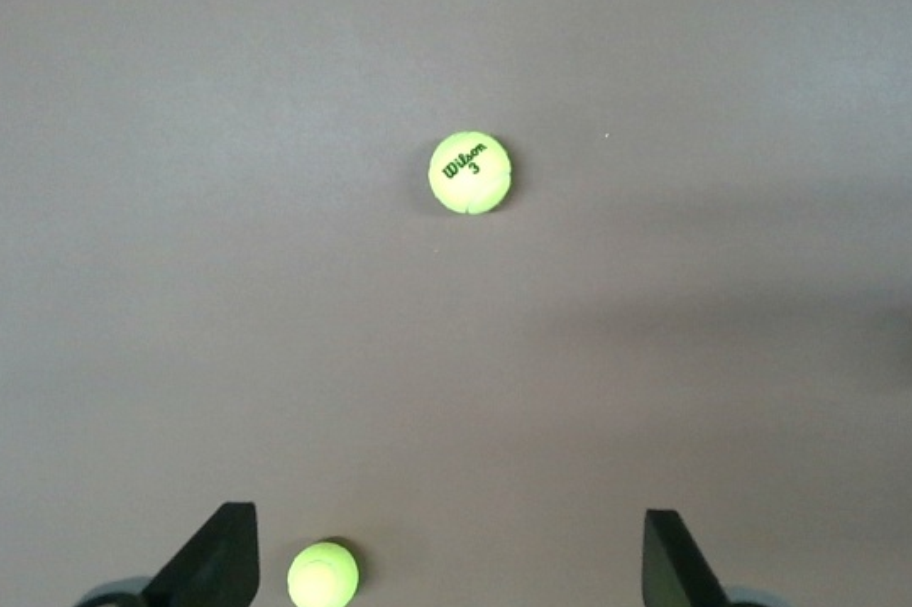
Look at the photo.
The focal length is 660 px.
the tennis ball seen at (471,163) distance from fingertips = 15.7 in
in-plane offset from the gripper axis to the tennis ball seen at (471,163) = left by 0.3 in, then up by 5.4 in
